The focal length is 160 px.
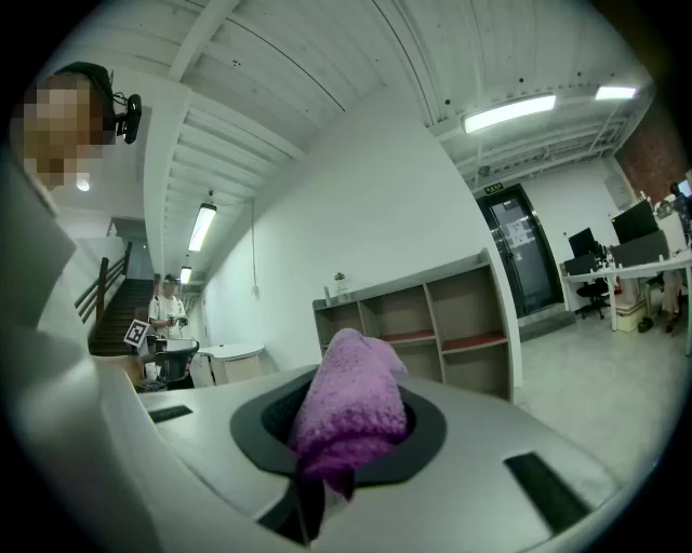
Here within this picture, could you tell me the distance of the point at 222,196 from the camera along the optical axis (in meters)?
1.675

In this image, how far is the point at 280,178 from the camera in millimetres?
1564

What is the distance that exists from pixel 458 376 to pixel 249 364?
1.344 metres

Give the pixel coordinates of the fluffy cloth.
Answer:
(351, 405)

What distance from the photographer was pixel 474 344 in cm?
48.2

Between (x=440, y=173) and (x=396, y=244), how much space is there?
45.9 centimetres

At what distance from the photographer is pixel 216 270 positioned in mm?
2563

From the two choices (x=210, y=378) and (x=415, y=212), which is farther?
(x=210, y=378)

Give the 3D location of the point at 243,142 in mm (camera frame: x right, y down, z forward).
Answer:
(-1007, -1296, 1173)

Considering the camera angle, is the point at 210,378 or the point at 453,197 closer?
the point at 453,197

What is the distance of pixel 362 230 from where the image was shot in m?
0.948

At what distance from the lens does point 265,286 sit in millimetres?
1514

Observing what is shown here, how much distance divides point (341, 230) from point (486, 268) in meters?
0.823

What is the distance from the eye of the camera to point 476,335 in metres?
0.542

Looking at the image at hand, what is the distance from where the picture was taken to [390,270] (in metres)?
0.833

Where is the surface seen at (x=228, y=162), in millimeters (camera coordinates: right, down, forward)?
(-1259, -1193, 1309)

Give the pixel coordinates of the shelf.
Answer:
(433, 325)

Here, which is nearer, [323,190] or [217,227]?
[323,190]

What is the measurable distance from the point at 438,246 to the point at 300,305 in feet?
3.308
